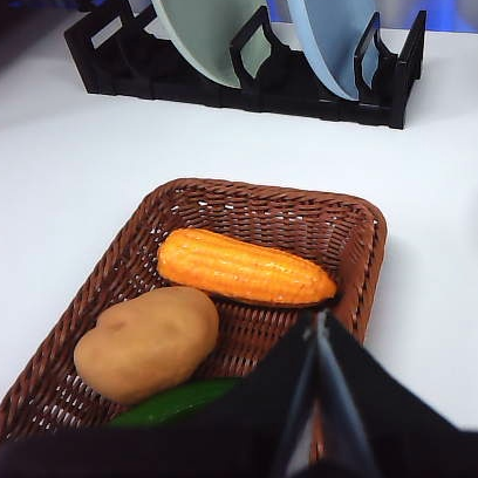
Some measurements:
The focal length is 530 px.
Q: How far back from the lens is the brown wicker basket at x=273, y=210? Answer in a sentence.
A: The brown wicker basket at x=273, y=210 appears at a camera distance of 42 centimetres.
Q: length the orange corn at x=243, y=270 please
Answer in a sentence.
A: The longest measurement of the orange corn at x=243, y=270 is around 13 centimetres.
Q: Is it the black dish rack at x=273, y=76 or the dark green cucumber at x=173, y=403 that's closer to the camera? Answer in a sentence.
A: Comparing how far the black dish rack at x=273, y=76 and the dark green cucumber at x=173, y=403 are from the camera, the nearer is the dark green cucumber.
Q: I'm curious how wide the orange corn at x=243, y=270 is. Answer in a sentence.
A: The real width of the orange corn at x=243, y=270 is roughly 4 centimetres.
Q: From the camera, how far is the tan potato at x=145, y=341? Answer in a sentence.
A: Measured from the camera, the tan potato at x=145, y=341 is 31 centimetres away.
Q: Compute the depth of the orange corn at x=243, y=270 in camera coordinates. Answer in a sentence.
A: The distance between the lens and the orange corn at x=243, y=270 is 37 centimetres.
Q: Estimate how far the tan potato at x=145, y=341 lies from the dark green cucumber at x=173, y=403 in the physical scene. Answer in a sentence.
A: The actual distance between the dark green cucumber at x=173, y=403 and the tan potato at x=145, y=341 is close to 4 centimetres.
